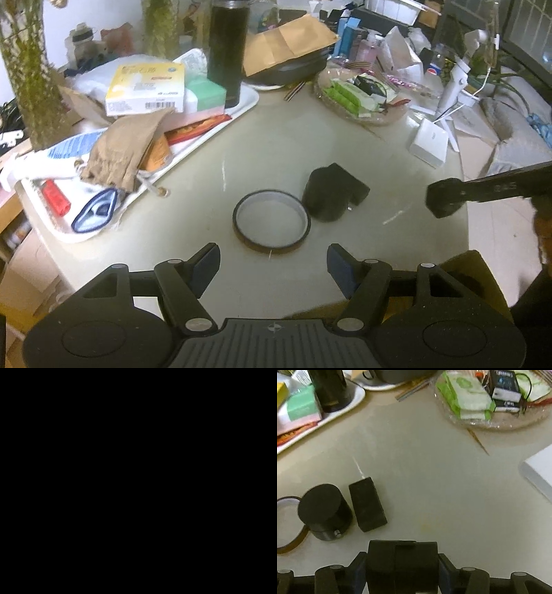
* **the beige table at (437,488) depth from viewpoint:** 29.8cm
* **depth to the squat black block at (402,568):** 11.1cm
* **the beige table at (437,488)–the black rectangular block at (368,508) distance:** 9.0cm
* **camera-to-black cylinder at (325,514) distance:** 24.0cm
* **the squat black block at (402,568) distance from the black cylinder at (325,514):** 15.8cm
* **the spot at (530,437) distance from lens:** 33.7cm
